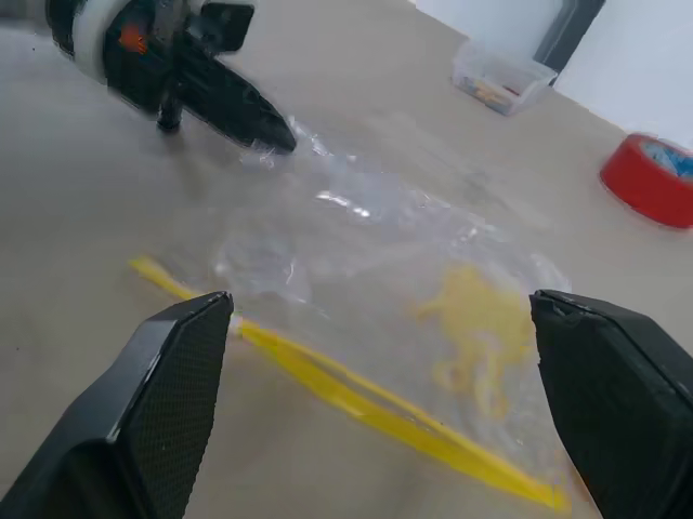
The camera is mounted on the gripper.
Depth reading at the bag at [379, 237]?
0.272 meters or so.
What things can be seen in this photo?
Clear plastic bag with yellow edge, red tape roll, small clear container, robot grippers
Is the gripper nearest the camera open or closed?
Open
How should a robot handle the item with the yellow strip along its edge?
Pinch it gently by the yellow strip, since the thin clear plastic can crumple or slip.
